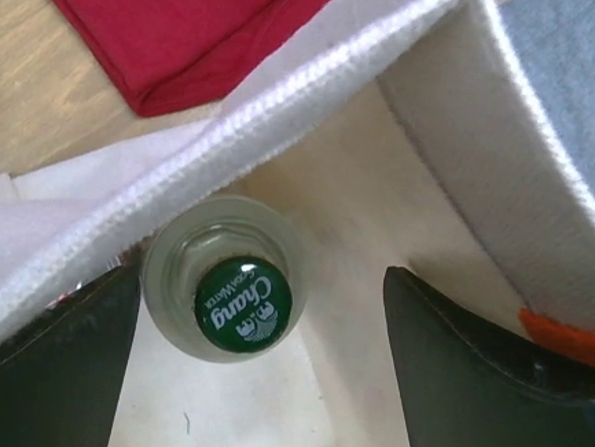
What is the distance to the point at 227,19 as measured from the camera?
295 millimetres

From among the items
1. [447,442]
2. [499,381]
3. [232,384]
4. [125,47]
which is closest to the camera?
[499,381]

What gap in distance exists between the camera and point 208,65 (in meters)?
0.302

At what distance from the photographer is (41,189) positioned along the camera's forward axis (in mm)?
288

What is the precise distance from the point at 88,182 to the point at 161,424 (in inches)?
5.61

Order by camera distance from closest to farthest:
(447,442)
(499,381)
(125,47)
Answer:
(499,381) < (447,442) < (125,47)

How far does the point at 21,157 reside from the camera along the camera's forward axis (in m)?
0.288

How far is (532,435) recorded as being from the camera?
0.211 feet

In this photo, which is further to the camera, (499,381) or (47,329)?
(47,329)

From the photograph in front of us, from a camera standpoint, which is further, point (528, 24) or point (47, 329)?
point (528, 24)

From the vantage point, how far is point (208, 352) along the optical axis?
0.637ft

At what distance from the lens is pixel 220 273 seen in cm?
14.5

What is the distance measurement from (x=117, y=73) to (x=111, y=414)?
20.9cm

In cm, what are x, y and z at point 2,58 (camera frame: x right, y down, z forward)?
(-16.1, -9.0, 28.5)

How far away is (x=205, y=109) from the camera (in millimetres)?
309

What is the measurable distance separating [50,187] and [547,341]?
26.9cm

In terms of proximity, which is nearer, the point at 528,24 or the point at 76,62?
the point at 76,62

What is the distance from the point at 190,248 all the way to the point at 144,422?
0.583 feet

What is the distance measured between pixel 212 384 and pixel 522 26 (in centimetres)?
28.0

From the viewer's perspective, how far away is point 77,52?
0.293 metres

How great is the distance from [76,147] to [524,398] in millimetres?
280

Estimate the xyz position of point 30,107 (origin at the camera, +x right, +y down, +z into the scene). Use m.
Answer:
(-0.146, -0.063, 0.288)

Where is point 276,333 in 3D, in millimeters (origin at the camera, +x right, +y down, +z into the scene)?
(-6, 30, 149)
